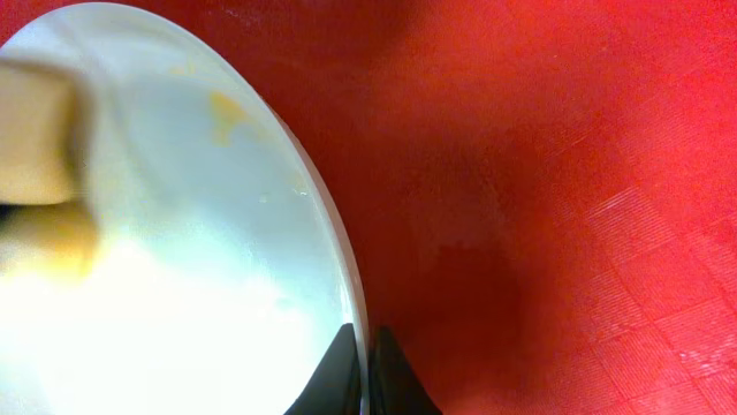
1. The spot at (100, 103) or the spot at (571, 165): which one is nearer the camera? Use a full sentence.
Looking at the spot at (100, 103) and the spot at (571, 165), the camera sits closer to the spot at (571, 165).
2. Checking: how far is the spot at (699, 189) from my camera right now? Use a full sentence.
Judging by eye, the spot at (699, 189) is 70mm from the camera.
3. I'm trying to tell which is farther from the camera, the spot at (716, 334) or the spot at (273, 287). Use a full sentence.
Between the spot at (716, 334) and the spot at (273, 287), the object deeper in the scene is the spot at (273, 287).
